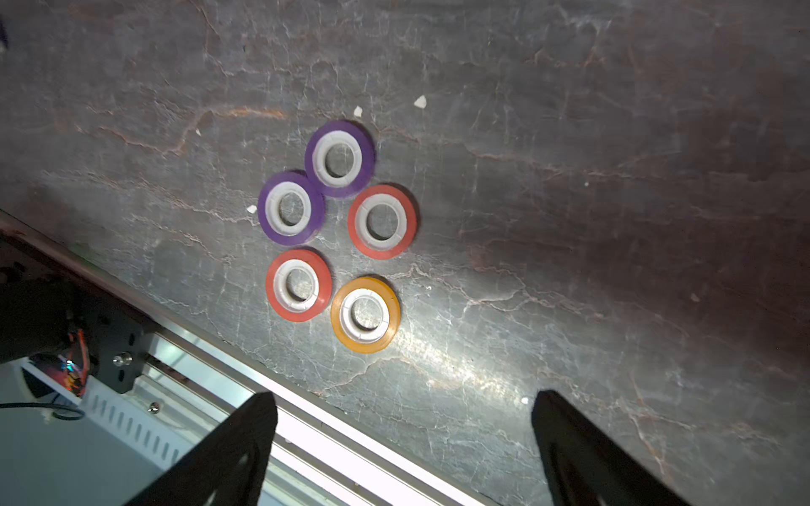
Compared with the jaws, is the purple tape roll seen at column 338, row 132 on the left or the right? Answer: Left.
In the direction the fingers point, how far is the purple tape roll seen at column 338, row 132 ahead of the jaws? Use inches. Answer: 6.5 in.
